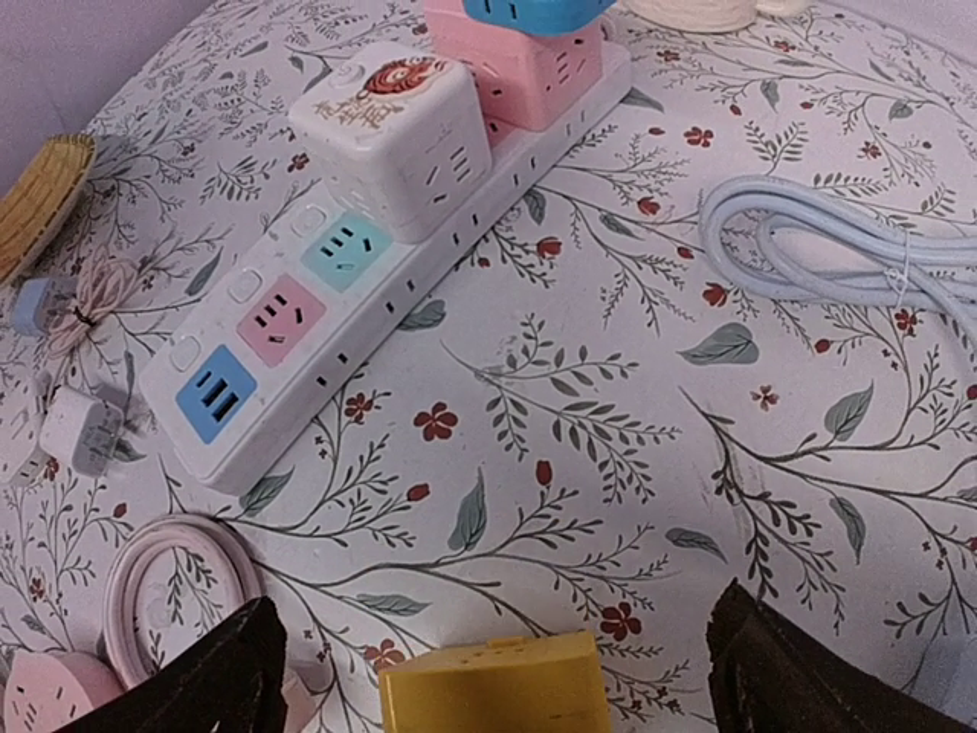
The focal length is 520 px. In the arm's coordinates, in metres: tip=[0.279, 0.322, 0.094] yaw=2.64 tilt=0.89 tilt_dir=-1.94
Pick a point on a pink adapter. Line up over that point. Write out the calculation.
Pink adapter: at (530, 77)
Where the gripper would land: (539, 613)
Error right in the image ~ 0.016 m
Error up in the image ~ 0.198 m
Image right, in the arm's axes = (cos(yaw), sin(yaw)) = (cos(2.64), sin(2.64)) = (-0.877, 0.481)
Image up, in the arm's axes = (-sin(yaw), cos(yaw)) = (-0.481, -0.877)
Move = error right * image right + error up * image up = 0.016 * (-0.877, 0.481) + 0.198 * (-0.481, -0.877) = (-0.109, -0.166) m
Goal = tip + move = (0.279, 0.322) + (-0.109, -0.166) = (0.170, 0.156) m
Length of the move = sqrt((-0.109)**2 + (-0.166)**2) = 0.199 m
Lined up before moving (within 0.02 m)? 0.199 >= 0.02, so no
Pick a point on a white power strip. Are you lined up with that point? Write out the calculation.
White power strip: at (277, 336)
Where the gripper would land: (539, 613)
Error right in the image ~ -0.099 m
Error up in the image ~ 0.106 m
Image right, in the arm's axes = (cos(yaw), sin(yaw)) = (cos(2.64), sin(2.64)) = (-0.877, 0.481)
Image up, in the arm's axes = (-sin(yaw), cos(yaw)) = (-0.481, -0.877)
Move = error right * image right + error up * image up = -0.099 * (-0.877, 0.481) + 0.106 * (-0.481, -0.877) = (0.036, -0.141) m
Goal = tip + move = (0.279, 0.322) + (0.036, -0.141) = (0.315, 0.181) m
Length of the move = sqrt(0.036**2 + (-0.141)**2) = 0.146 m
Lined up (within 0.02 m)? 0.146 >= 0.02, so no
